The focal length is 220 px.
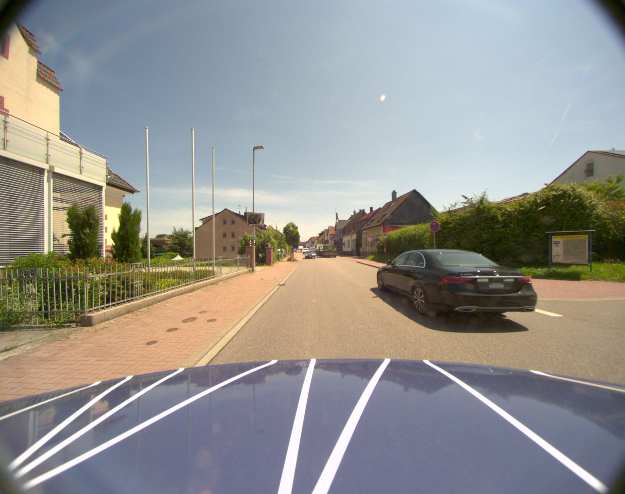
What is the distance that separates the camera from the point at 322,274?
14.5m

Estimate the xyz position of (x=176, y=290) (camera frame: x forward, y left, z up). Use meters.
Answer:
(6.96, 4.35, -1.31)

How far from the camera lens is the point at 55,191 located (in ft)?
25.3

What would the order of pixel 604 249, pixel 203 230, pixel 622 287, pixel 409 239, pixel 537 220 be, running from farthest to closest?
pixel 203 230 → pixel 409 239 → pixel 604 249 → pixel 537 220 → pixel 622 287

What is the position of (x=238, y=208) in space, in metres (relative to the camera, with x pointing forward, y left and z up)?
(51.24, 17.60, 9.59)

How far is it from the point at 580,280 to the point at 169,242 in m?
90.5

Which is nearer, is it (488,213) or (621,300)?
(621,300)

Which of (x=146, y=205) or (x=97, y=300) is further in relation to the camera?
(x=146, y=205)

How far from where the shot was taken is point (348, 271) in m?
16.2

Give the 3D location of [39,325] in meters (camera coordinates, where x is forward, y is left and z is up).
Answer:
(4.88, 6.09, -1.69)

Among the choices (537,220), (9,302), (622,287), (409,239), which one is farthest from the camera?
(409,239)

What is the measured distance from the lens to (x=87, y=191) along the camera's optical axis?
8.80m

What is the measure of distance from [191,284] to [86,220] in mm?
3672

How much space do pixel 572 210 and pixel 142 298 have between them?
56.3 ft

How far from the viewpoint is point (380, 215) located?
35577 millimetres

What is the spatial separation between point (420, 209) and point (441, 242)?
19.8 metres

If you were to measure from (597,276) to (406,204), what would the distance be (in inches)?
932

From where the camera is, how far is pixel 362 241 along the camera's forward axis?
4240 cm

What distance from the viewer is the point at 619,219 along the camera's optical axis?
1081 cm

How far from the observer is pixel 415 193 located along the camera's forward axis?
30399 mm

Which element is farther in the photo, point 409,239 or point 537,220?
point 409,239

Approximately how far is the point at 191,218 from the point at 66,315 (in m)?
5.82

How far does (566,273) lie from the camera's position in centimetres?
898
